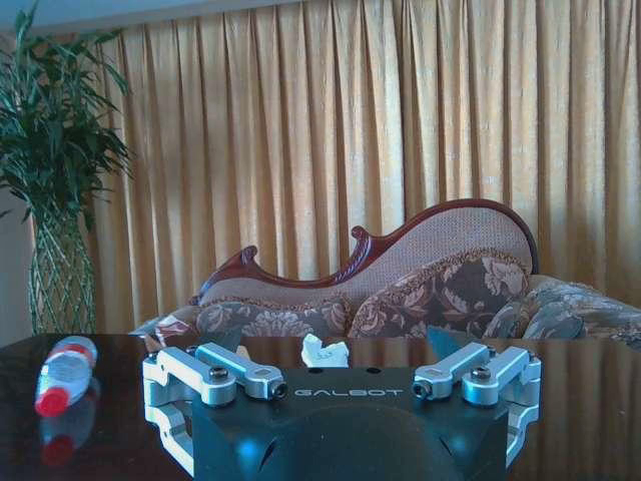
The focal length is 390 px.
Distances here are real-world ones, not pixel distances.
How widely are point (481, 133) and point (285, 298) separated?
151.8 centimetres

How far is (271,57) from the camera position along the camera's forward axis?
2.458m

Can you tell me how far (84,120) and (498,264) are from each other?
84.44 inches

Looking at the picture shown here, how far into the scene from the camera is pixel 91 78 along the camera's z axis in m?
2.626

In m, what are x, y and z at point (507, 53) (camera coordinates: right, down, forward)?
(1.109, -1.104, 2.267)

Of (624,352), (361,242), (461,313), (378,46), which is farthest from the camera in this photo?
(378,46)

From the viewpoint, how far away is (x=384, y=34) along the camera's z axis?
2312mm

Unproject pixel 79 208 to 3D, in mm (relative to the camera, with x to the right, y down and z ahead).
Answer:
(-1256, -181, 2063)

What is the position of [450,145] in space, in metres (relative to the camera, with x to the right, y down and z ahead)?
(0.807, -0.589, 2.370)

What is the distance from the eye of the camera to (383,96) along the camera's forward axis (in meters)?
2.351

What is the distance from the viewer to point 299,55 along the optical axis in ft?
7.959

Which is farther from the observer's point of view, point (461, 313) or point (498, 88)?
point (498, 88)

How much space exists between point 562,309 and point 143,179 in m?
2.525

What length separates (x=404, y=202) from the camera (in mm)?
2341

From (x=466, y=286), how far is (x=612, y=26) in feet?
5.996

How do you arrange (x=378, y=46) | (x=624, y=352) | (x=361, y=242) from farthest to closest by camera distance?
1. (x=378, y=46)
2. (x=361, y=242)
3. (x=624, y=352)

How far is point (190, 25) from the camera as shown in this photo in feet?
8.274

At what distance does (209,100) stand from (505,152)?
1.871 metres

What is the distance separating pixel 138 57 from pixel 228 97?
69.3cm

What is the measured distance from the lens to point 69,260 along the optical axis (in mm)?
2022

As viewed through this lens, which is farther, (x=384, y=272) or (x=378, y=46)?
(x=378, y=46)

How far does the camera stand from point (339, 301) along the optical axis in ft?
5.782
